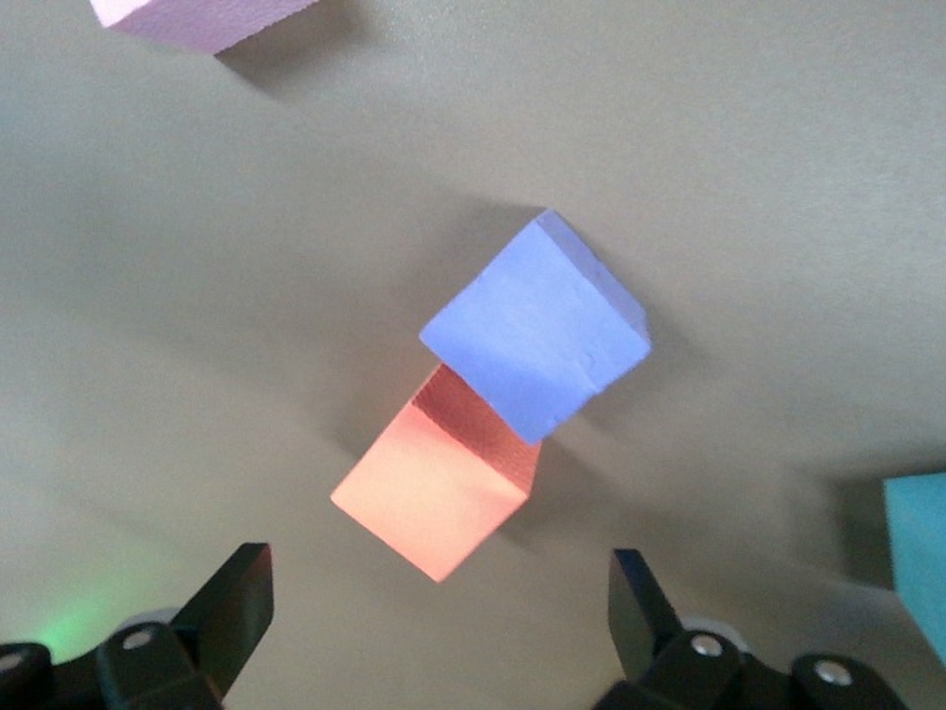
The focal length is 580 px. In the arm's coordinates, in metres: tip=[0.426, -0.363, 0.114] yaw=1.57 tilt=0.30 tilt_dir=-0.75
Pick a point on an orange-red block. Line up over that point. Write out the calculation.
Orange-red block: pixel (448, 472)
Where the gripper would land: (484, 473)
Gap right in the picture ≈ -0.014 m
Gap up in the picture ≈ -0.001 m
Picture right, in the arm's axes = (cos(yaw), sin(yaw)) = (cos(1.57), sin(1.57)) = (0.001, 1.000)
Picture up, in the arm's axes = (-sin(yaw), cos(yaw)) = (-1.000, 0.001)
Move = gap right · picture right + gap up · picture up = -0.014 · (0.001, 1.000) + (-0.001) · (-1.000, 0.001) = (0.001, -0.014) m
Goal = tip + move = (0.426, -0.363) + (0.001, -0.014) = (0.427, -0.377) m
Distance to move = √(0.001² + (-0.014)²) = 0.014 m
Lined up to begin with (within 0.02 m)? 0.014 < 0.02, so yes
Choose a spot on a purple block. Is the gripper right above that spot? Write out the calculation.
Purple block: pixel (547, 329)
Where the gripper would land: (484, 473)
Gap right in the picture ≈ 0.024 m
Gap up in the picture ≈ 0.058 m
Picture right, in the arm's axes = (cos(yaw), sin(yaw)) = (cos(1.57), sin(1.57)) = (0.001, 1.000)
Picture up, in the arm's axes = (-sin(yaw), cos(yaw)) = (-1.000, 0.001)
Move = gap right · picture right + gap up · picture up = 0.024 · (0.001, 1.000) + 0.058 · (-1.000, 0.001) = (-0.058, 0.024) m
Goal = tip + move = (0.426, -0.363) + (-0.058, 0.024) = (0.368, -0.339) m
Distance to move = √((-0.058)² + 0.024²) = 0.063 m
Lined up (within 0.02 m)? 0.063 ≥ 0.02, so no
